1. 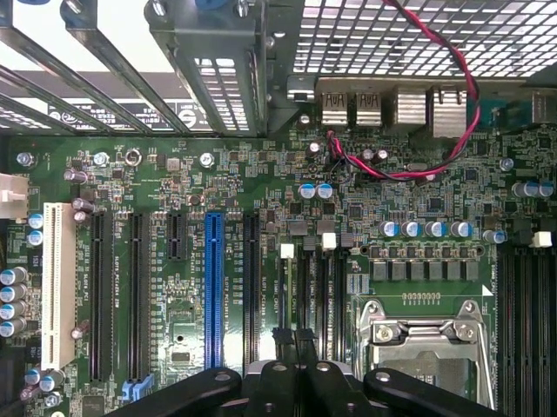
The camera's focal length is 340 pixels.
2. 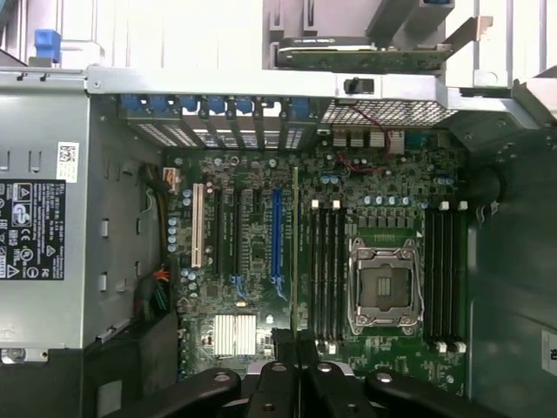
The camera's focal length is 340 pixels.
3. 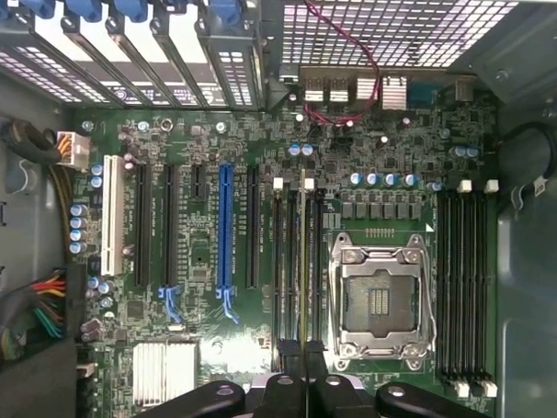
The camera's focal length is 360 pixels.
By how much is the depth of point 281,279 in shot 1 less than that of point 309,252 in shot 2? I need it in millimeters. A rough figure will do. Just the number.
166
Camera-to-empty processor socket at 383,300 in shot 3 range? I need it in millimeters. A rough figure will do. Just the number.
267
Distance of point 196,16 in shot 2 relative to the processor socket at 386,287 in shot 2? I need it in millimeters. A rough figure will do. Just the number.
369
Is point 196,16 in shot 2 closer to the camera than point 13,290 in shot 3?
no
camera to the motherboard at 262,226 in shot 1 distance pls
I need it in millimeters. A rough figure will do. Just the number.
195
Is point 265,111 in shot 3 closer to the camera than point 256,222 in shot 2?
yes
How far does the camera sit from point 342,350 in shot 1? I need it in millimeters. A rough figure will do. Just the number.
194
